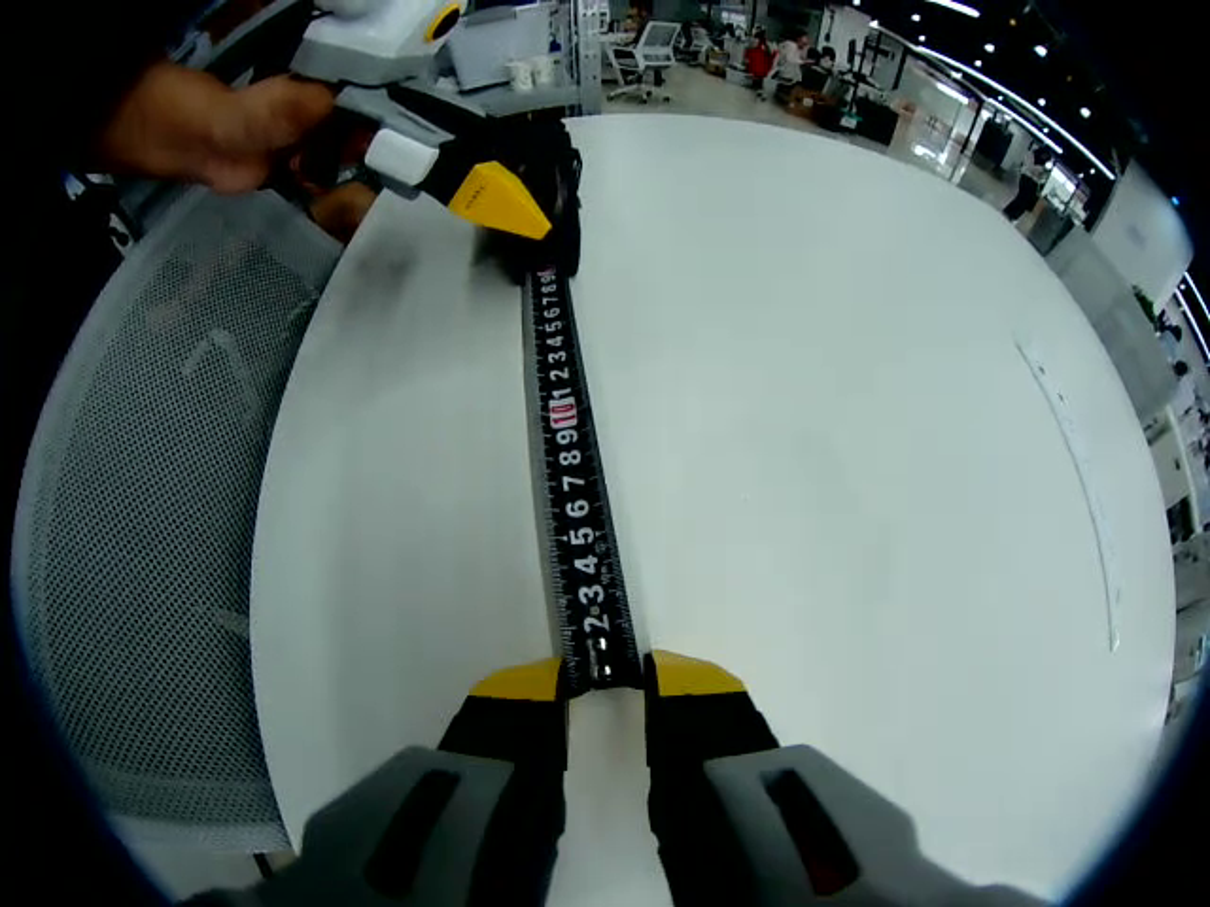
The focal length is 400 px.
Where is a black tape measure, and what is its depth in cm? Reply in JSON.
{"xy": [594, 622], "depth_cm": 12.0}
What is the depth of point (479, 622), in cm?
13.5
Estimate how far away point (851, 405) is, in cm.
17.6
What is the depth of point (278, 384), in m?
0.204
